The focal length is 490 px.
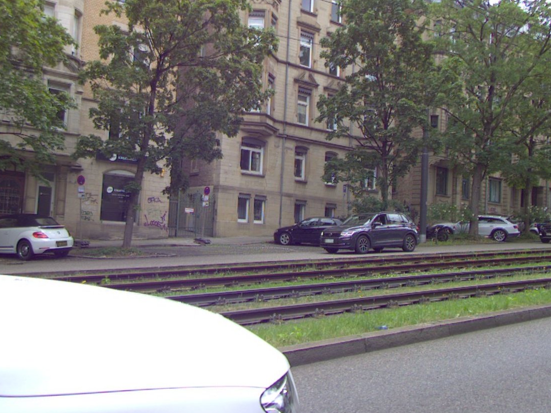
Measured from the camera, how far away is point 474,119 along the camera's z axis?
113 ft

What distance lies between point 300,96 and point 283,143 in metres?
3.56

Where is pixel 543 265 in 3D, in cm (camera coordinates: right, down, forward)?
(657, 142, 1339)

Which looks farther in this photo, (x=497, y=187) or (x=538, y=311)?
(x=497, y=187)

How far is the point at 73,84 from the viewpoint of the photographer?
20654 millimetres

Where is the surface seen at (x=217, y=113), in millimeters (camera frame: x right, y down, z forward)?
(-2119, -3194, 17349)

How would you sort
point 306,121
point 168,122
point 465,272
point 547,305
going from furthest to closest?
point 306,121 → point 168,122 → point 465,272 → point 547,305

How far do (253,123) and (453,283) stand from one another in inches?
729

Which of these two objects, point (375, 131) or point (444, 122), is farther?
point (444, 122)

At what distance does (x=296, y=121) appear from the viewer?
98.4 feet

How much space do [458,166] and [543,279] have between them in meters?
25.1

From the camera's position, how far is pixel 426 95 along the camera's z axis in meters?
26.4

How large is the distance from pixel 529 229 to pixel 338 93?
55.6 feet

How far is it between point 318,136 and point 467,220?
9.77 m

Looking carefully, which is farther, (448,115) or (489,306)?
(448,115)

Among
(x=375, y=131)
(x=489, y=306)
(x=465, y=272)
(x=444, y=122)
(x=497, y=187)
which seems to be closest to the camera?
(x=489, y=306)

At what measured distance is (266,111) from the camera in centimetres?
2770

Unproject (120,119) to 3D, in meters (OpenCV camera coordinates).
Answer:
(-6.26, -3.37, 19.10)

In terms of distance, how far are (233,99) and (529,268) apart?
34.0 ft

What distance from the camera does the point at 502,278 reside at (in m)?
10.1

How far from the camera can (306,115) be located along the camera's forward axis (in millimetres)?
30833

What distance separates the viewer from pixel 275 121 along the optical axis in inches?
1144

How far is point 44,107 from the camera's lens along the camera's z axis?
43.9 ft
